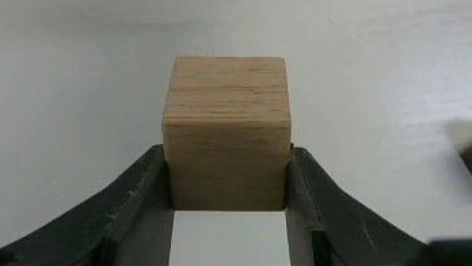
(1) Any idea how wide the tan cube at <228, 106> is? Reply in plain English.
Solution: The estimated width of the tan cube at <228, 106> is 0.030 metres.
